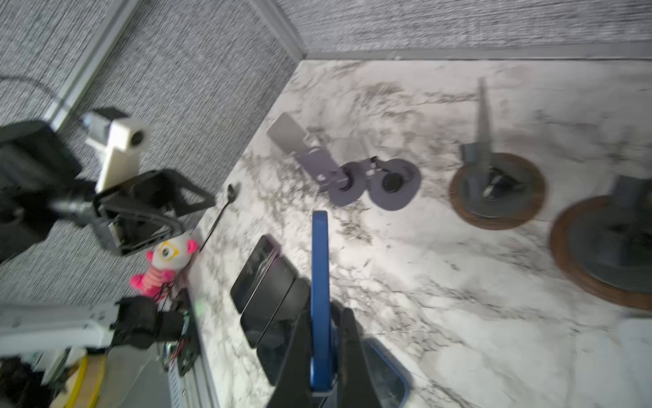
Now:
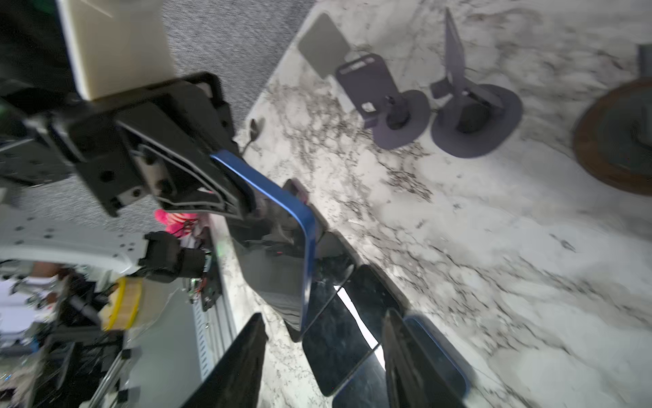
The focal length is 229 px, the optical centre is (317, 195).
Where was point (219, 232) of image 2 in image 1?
[197, 291]
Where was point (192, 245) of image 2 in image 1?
[168, 307]
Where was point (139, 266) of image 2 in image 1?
[112, 331]
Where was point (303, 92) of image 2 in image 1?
[274, 161]
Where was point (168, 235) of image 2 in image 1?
[144, 299]
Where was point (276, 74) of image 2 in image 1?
[250, 146]
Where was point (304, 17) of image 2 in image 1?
[272, 102]
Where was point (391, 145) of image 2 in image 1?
[342, 203]
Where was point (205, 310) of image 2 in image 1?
[182, 375]
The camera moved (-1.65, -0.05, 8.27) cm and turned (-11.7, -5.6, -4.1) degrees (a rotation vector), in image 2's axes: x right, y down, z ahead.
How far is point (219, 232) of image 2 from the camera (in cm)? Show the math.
In image 1: (197, 291)
Lens distortion: small, but non-square pixels can throw off triangulation
Estimated depth ≈ 57.0 cm
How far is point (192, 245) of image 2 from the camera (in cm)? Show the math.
In image 1: (168, 307)
Lens distortion: small, but non-square pixels can throw off triangulation
Estimated depth ≈ 59.2 cm
